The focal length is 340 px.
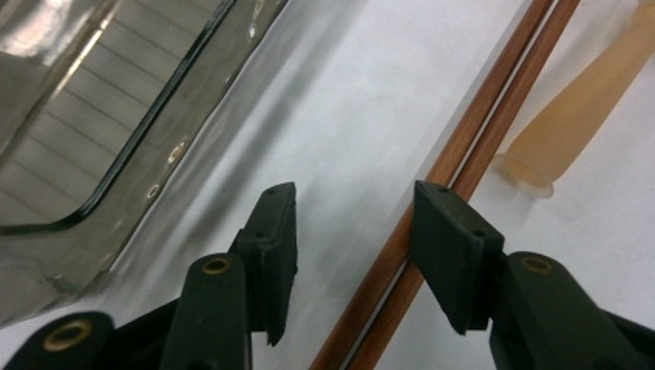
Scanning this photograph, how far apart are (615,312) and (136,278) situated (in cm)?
16.5

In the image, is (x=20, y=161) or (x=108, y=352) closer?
(x=108, y=352)

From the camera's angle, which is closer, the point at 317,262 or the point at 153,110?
the point at 153,110

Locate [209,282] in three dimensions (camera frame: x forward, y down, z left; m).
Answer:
(0.062, 0.018, 0.022)

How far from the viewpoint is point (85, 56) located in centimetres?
12.2

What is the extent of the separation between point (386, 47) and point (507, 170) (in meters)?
0.062

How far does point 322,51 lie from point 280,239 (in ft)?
0.262

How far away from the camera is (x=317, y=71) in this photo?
0.404ft

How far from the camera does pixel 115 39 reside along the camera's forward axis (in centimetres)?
12.3

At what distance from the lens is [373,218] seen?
118 millimetres

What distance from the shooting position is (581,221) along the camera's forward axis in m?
0.117

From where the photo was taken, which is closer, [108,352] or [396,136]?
[108,352]

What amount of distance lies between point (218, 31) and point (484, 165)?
0.089 metres

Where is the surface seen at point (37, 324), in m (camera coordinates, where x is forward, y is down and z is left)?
(0.102, 0.043, 0.089)

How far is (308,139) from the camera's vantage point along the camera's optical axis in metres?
0.121

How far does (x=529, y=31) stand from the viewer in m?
0.123

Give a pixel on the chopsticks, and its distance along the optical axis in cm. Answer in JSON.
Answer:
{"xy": [471, 147], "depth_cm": 10.5}

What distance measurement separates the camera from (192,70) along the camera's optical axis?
3.67 inches
